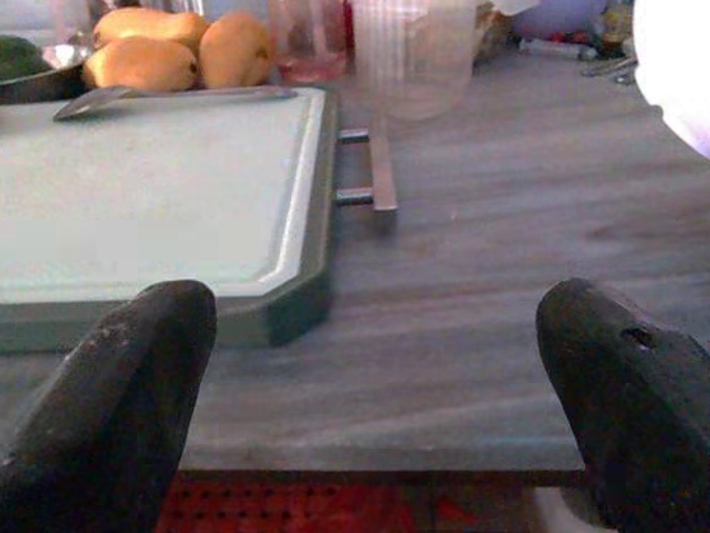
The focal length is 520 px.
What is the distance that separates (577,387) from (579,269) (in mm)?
160

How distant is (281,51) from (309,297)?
14.61 inches

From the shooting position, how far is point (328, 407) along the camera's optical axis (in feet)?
0.565

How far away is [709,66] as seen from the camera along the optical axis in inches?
7.67

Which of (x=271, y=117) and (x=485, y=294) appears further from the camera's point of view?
(x=271, y=117)

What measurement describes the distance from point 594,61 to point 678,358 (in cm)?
52.4

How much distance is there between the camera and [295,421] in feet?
0.553

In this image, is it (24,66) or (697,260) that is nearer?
(697,260)

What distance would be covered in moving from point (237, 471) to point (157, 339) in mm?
109

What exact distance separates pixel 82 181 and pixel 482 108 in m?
0.296

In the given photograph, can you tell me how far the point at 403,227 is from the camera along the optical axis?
0.876ft

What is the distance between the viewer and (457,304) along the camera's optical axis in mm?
214

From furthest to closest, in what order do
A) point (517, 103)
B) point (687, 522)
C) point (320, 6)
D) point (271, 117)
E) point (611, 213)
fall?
point (320, 6)
point (517, 103)
point (271, 117)
point (611, 213)
point (687, 522)

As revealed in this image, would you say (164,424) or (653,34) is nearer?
(164,424)

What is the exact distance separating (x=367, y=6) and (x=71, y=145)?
0.223 metres

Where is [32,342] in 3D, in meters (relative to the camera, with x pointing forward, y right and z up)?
(0.192, -0.124, -0.029)

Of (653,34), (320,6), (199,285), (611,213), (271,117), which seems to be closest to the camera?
(199,285)

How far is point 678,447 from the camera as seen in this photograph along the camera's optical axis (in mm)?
62

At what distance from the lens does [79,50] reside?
51.1cm

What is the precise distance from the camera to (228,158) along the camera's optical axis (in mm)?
303

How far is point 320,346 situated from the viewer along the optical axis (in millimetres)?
196

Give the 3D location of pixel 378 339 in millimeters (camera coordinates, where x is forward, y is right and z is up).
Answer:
(199, 9, -28)

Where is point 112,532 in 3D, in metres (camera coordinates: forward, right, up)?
(0.061, -0.030, -0.032)
